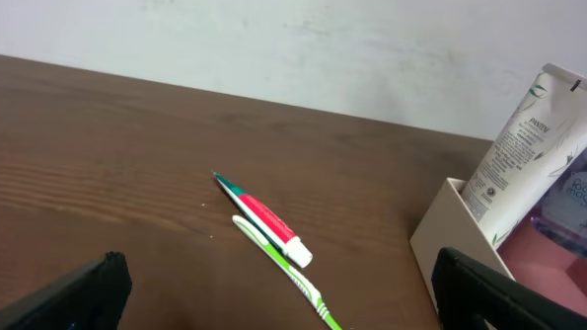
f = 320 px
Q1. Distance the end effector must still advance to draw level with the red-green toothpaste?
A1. Approximately 17.7 centimetres.

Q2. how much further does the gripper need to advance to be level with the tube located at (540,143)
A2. Roughly 15.5 centimetres ahead of the tips.

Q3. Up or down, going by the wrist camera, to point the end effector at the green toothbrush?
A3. Direction: down.

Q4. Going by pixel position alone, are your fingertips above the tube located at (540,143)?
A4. No.

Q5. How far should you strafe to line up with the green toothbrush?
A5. 3.3 centimetres right, roughly.

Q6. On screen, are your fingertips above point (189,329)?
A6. Yes.

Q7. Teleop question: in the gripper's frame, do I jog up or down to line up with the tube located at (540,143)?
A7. Move the gripper down.

